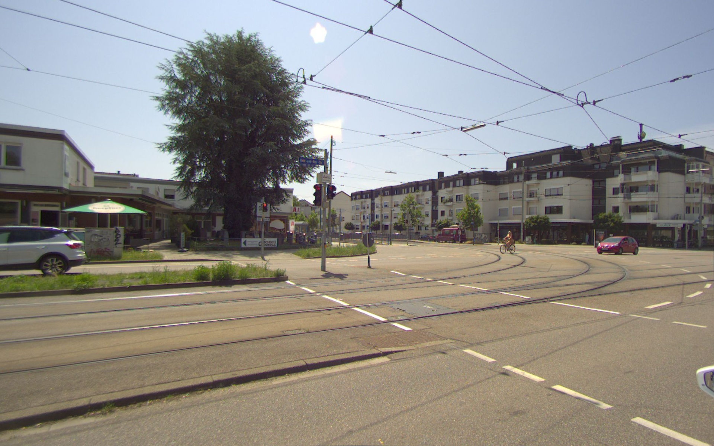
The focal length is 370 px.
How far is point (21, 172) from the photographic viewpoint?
21.1 m

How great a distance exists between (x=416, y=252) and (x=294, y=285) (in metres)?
17.4

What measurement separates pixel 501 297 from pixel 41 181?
25911 millimetres

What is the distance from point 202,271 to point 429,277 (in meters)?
7.03

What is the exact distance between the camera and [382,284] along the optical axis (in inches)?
411

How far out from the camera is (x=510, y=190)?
64.8m

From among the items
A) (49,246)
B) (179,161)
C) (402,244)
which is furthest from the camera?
(402,244)

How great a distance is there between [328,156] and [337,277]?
87.6 ft

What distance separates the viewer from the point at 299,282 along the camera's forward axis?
10.6 meters

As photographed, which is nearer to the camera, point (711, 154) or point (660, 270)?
point (660, 270)

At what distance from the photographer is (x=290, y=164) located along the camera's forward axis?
3317 cm

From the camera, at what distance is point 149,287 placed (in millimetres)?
9147

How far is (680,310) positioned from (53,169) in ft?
95.3

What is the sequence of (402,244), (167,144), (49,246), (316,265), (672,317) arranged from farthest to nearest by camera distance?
(402,244), (167,144), (316,265), (49,246), (672,317)

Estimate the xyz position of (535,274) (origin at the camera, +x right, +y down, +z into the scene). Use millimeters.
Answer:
(6580, 1739, 13716)

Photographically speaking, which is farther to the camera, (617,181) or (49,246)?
(617,181)

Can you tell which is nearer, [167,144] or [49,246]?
[49,246]

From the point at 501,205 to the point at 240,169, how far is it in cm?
4994

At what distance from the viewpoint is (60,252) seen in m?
11.7

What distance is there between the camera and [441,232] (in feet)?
206

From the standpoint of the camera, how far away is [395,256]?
22.2 metres

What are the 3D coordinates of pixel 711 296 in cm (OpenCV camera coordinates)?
(879, 171, 916)

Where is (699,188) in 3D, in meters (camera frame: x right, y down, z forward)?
(52.93, -5.50, 57.03)
